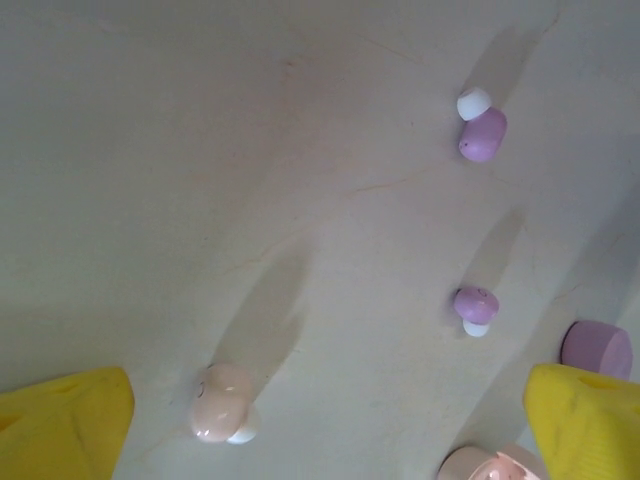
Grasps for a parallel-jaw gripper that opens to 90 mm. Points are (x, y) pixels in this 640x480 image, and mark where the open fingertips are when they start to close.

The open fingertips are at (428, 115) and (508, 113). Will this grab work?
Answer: Yes

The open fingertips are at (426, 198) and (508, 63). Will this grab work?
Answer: Yes

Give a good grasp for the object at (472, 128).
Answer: [[463, 205], [476, 37]]

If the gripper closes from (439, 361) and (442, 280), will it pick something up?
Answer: No

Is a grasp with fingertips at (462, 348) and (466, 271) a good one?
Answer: Yes

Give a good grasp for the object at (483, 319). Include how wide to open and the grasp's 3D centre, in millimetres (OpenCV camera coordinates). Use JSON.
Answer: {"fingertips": [[448, 352], [483, 262]], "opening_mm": 43, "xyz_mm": [65, 30, 176]}

